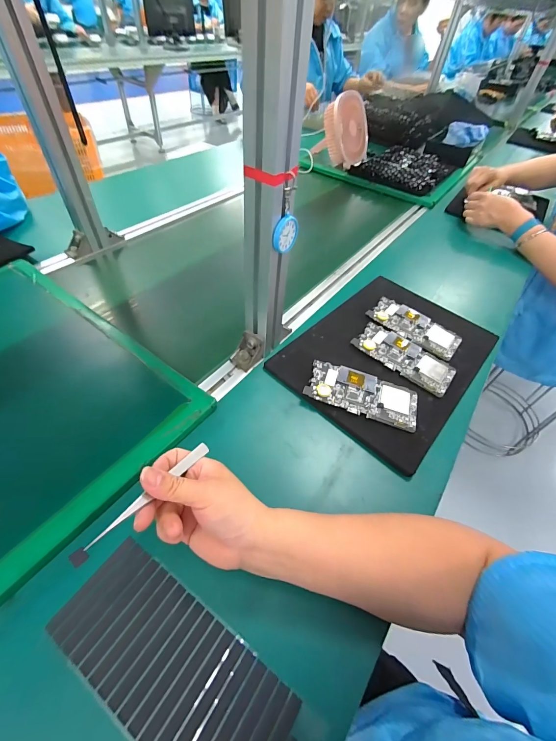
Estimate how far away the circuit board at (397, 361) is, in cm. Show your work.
Edge pixels: (361, 333), (449, 385)
True size ≈ 16.4 cm
Size in pixels = √((449 − 361)² + (385 − 333)²) = 102 px
Focal length ≈ 320 px
Distance = focal length × true size / size in pixels = 320 × 16.4 / 102 = 51.5 cm
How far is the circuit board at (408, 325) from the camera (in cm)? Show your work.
Edge pixels: (376, 304), (457, 350)
True size ≈ 16.2 cm
Size in pixels = √((457 − 376)² + (350 − 304)²) = 93 px
Distance = focal length × true size / size in pixels = 320 × 16.2 / 93 = 55.7 cm
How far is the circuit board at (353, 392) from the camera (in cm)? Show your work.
Edge pixels: (311, 375), (417, 413)
True size ≈ 16.2 cm
Size in pixels = √((417 − 311)² + (413 − 375)²) = 113 px
Distance = focal length × true size / size in pixels = 320 × 16.2 / 113 = 45.9 cm
